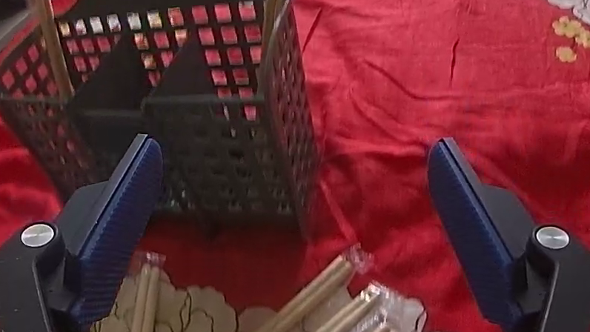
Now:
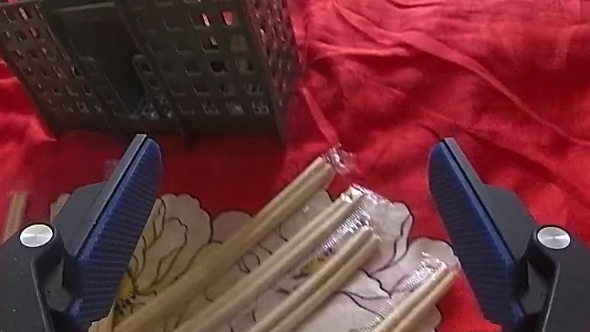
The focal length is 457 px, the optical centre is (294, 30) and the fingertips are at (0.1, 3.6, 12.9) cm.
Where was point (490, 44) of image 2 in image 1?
[503, 143]
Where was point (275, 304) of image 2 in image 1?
out of view
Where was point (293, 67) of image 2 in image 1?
[312, 162]
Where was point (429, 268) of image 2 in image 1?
out of view
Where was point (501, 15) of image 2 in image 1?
[514, 110]
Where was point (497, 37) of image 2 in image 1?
[510, 134]
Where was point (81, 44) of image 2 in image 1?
[104, 142]
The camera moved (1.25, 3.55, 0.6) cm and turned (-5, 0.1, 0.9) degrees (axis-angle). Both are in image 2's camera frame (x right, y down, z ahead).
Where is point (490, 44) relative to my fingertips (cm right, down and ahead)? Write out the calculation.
Match in image 1: (503, 143)
Lens distortion: too large to triangulate
Depth by eye ≈ 24.7 cm
Right of the camera ≈ 11.3 cm
Down from the camera ≈ 0.8 cm
From the fingertips = (right, down, depth) - fingertips = (11.3, 0.8, 24.7) - (0.1, 3.6, 12.9) = (11.2, -2.8, 11.8) cm
Between the fingers? no
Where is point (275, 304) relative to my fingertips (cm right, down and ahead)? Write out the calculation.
Match in image 1: out of view, so can't triangulate
Depth by eye ≈ 16.7 cm
Right of the camera ≈ -0.8 cm
Down from the camera ≈ 11.5 cm
From the fingertips = (right, down, depth) - fingertips = (-0.8, 11.5, 16.7) - (0.1, 3.6, 12.9) = (-0.9, 7.9, 3.8) cm
Between the fingers? no
